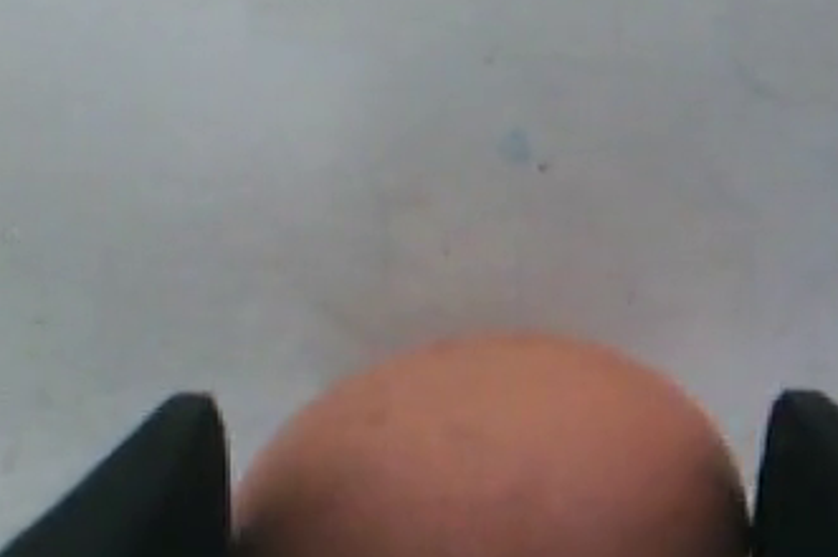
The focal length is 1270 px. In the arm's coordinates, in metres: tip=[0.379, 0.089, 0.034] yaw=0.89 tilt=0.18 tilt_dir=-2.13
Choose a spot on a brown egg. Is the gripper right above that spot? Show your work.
Brown egg: at (492, 543)
Spot straight below the gripper: (502, 510)
Offset right in the image: about 0.000 m
Offset up in the image: about 0.004 m
Image right, in the arm's axes = (cos(yaw), sin(yaw)) = (cos(0.89), sin(0.89)) = (0.629, 0.777)
Image up, in the arm's axes = (-sin(yaw), cos(yaw)) = (-0.777, 0.629)
Move = offset right * image right + offset up * image up = 0.000 * (0.629, 0.777) + 0.004 * (-0.777, 0.629) = (-0.003, 0.003) m
New position = tip + move = (0.379, 0.089) + (-0.003, 0.003) = (0.376, 0.092) m
Distance to move = sqrt((-0.003)^2 + 0.003^2) = 0.004 m
Lined up (within 0.02 m)? 0.004 < 0.02, so yes
